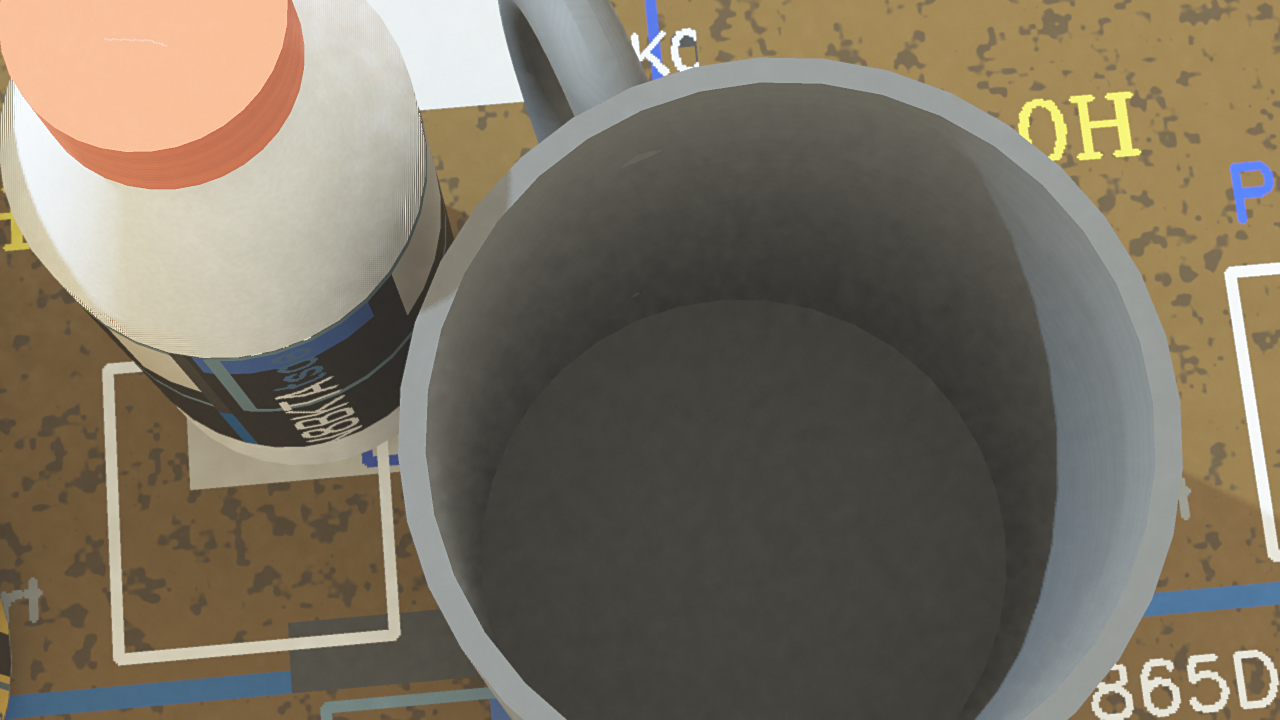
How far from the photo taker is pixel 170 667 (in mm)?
342

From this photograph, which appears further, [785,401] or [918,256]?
[785,401]

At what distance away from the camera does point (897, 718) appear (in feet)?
1.107

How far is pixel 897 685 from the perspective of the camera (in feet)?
1.110

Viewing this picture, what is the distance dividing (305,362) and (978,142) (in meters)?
0.091

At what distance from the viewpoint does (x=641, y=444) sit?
1.137 ft

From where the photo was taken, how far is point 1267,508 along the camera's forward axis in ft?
1.145

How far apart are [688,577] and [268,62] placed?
0.439 feet

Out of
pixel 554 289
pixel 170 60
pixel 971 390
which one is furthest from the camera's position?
pixel 971 390

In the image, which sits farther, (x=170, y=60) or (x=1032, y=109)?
(x=1032, y=109)

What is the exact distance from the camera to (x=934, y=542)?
1.127 ft

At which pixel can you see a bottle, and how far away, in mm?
[232, 204], 250 mm

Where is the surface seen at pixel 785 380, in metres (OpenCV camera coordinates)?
(0.022, 0.003, 0.349)

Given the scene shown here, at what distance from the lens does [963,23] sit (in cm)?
36.7

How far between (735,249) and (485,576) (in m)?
0.064

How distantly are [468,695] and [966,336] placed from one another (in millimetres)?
93

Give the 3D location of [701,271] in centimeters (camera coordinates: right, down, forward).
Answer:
(0.9, -1.3, 33.3)

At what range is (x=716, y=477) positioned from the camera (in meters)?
0.345
